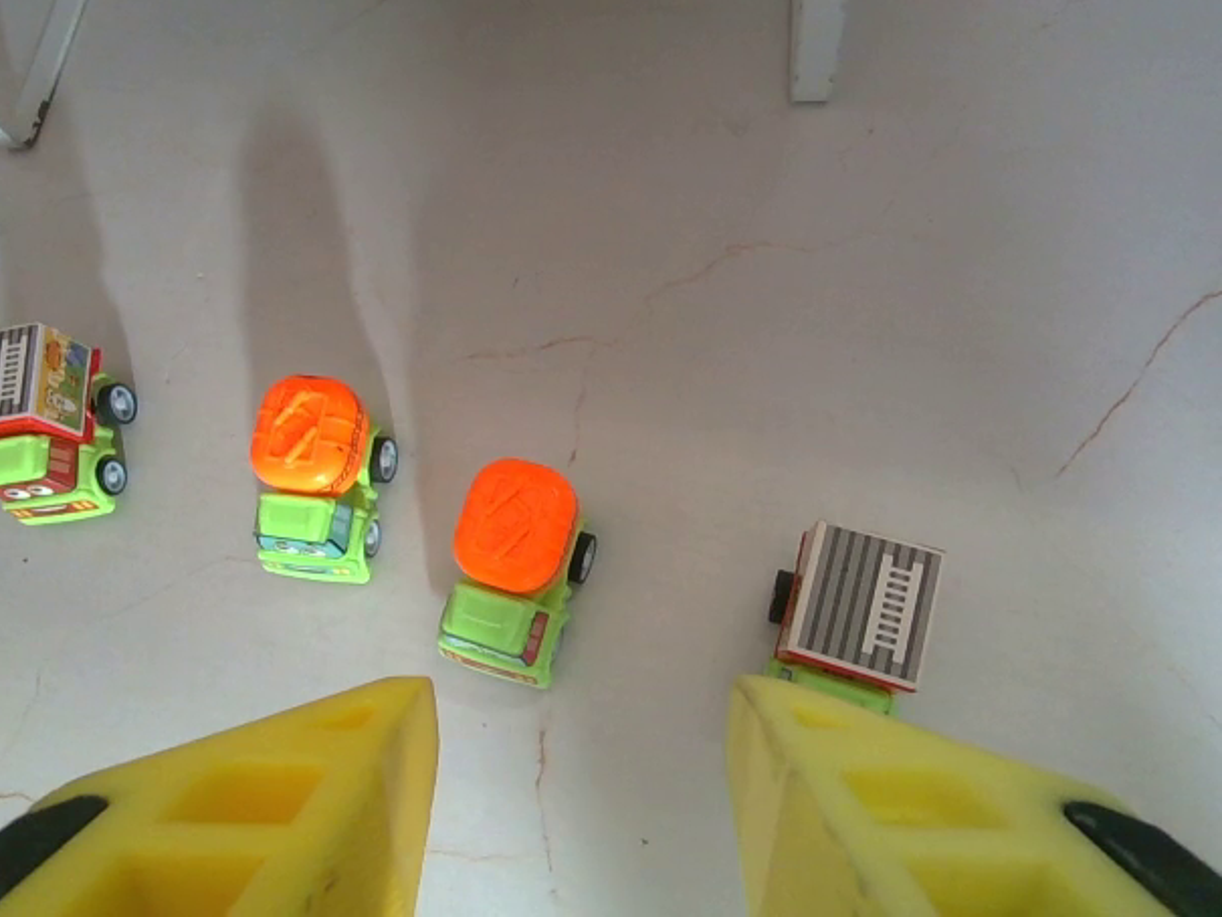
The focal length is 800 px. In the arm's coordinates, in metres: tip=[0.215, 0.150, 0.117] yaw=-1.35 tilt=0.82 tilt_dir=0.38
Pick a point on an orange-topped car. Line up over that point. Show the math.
Orange-topped car: pixel (524, 548)
Going straight down, the gripper lands at: (649, 715)
Offset right in the picture ≈ -0.025 m
Offset up in the picture ≈ 0.035 m
Picture right, in the arm's axes = (cos(yaw), sin(yaw)) = (cos(-1.35), sin(-1.35)) = (0.219, -0.976)
Picture up, in the arm's axes = (-sin(yaw), cos(yaw)) = (0.976, 0.219)
Move = offset right × picture right + offset up × picture up = -0.025 × (0.219, -0.976) + 0.035 × (0.976, 0.219) = (0.029, 0.032) m
Goal = tip + move = (0.215, 0.150) + (0.029, 0.032) = (0.244, 0.182) m
Distance to move = √(0.029² + 0.032²) = 0.043 m
Lined up already (within 0.02 m)? 0.043 ≥ 0.02, so no
